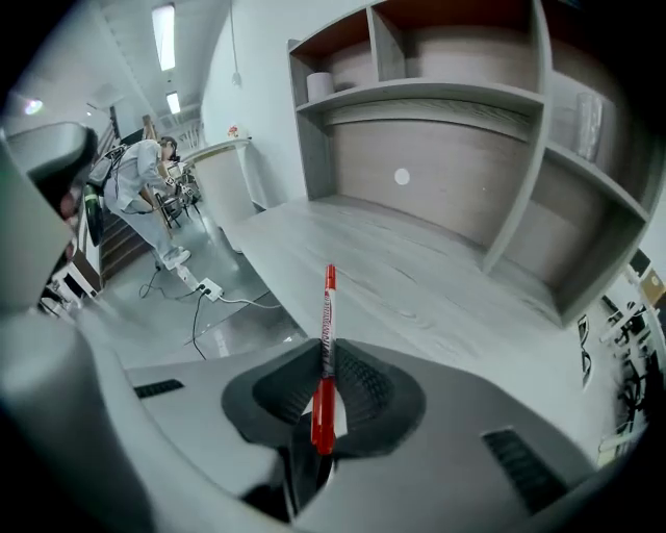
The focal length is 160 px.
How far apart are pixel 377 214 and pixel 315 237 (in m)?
0.215

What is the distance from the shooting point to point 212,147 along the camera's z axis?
0.598 m

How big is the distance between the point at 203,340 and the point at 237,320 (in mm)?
220

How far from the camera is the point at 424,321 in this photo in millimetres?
204

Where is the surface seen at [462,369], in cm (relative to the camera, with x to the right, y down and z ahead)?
(17.0, 13.8, 14.3)

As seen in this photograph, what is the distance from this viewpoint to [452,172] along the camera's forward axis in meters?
0.303

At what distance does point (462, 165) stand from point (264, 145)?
3.749 ft

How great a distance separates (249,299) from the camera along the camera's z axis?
0.780 metres

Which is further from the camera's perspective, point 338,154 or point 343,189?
point 343,189

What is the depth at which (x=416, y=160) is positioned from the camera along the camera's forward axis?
0.354 m

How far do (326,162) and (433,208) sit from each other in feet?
1.380

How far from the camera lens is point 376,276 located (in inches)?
10.96

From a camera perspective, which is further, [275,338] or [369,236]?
[275,338]

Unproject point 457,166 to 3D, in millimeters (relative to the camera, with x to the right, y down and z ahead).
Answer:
(308, -236, 285)

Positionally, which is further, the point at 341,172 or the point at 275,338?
the point at 275,338

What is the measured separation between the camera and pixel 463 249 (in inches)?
12.55

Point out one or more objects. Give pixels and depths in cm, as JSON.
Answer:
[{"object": "red pen", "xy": [327, 313], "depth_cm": 12.2}]

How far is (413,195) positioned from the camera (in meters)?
0.419
